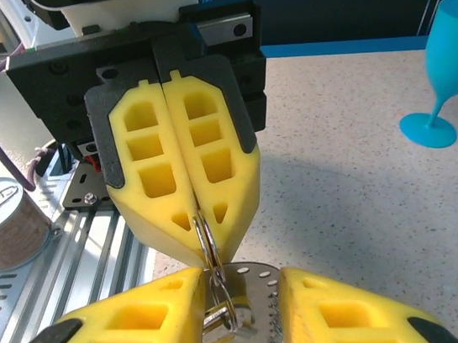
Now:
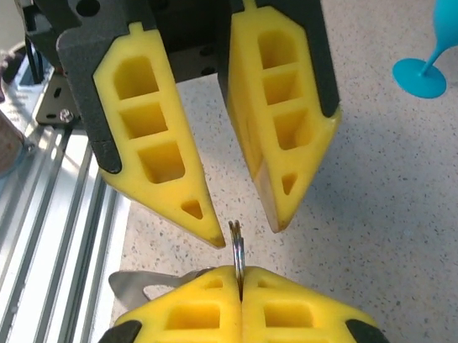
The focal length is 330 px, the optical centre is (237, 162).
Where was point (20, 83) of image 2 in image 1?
[50, 174]
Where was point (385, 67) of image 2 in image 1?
[391, 124]
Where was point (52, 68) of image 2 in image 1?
[79, 158]
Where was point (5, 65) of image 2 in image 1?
[38, 159]
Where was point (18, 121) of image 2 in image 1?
[47, 208]
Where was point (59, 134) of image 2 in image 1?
[83, 216]
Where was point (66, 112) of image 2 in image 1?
[90, 195]
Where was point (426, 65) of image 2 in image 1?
[431, 117]
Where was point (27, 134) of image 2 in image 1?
[54, 220]
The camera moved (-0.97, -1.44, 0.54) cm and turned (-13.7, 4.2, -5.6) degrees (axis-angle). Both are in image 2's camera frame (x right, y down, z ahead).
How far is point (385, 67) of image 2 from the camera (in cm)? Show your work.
Same point in image 1: (391, 124)
Lens distortion: small
With the camera's turn undone = (391, 124) rotated by (13.7, -4.2, 5.6) degrees = (376, 58)
Shift in x = 376 − 385 = -9 px, too small to triangulate
Depth ≈ 45.9 cm
